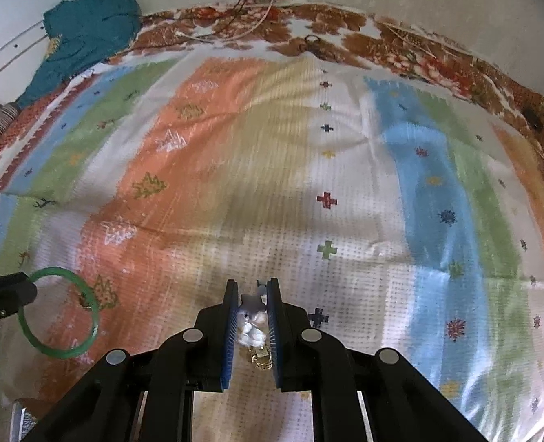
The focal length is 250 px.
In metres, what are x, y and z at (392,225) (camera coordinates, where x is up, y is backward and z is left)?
(-0.004, -0.226, -0.118)

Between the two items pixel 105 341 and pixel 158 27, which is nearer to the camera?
pixel 105 341

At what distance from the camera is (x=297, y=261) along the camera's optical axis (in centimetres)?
20.4

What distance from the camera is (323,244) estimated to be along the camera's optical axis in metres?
0.21

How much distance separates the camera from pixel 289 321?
0.09 meters

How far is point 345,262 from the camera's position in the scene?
20.2 cm

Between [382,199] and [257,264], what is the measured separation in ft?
0.48

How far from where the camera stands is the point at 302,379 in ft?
0.20

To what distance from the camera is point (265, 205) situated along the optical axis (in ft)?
0.77

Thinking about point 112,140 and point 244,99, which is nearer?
point 112,140

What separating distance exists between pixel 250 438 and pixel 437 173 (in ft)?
1.14

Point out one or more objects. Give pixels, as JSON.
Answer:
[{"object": "beaded bracelet", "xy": [250, 323]}]

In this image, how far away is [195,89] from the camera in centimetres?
34.9

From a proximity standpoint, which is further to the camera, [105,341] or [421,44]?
[421,44]

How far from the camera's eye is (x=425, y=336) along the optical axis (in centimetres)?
17.0

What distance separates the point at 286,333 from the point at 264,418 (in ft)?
0.40

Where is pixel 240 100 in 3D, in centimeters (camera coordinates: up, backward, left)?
(17.7, -33.5, 4.3)

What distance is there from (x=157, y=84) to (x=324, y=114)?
0.972 ft
